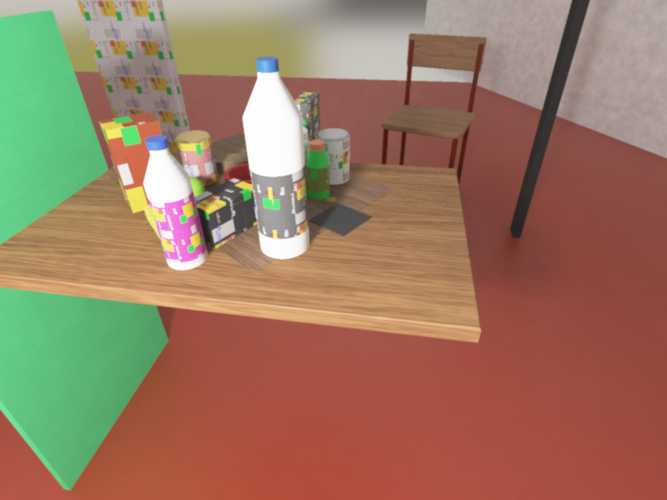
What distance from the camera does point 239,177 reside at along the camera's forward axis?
93.5cm

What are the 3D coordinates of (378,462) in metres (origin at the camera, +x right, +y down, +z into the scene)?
(0.130, 0.623, 1.219)

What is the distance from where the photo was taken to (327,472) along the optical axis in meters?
1.198

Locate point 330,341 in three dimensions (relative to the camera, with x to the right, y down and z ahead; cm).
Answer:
(-1.1, 35.2, 160.7)

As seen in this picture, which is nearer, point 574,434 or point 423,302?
point 423,302

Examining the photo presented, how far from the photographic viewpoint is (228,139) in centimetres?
119.4

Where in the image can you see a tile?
(340,219)

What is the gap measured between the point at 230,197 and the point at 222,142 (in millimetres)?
497

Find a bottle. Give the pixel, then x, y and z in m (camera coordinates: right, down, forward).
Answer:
[173, 207], at (-0.242, -0.065, 0.633)

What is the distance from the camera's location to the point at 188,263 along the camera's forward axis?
69.5 cm

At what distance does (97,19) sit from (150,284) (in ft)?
7.493

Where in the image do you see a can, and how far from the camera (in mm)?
[198, 156], 900 mm

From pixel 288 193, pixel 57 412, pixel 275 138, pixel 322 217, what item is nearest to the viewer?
pixel 275 138

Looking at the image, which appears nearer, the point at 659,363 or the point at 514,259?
the point at 659,363

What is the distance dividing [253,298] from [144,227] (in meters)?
0.324

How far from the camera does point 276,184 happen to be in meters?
0.638

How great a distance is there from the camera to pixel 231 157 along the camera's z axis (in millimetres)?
1017

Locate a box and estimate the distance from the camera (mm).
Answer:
(131, 153), 798 mm

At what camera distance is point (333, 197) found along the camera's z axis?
2.931 feet

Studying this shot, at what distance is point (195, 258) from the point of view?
0.697m

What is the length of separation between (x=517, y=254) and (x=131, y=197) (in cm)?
179.0
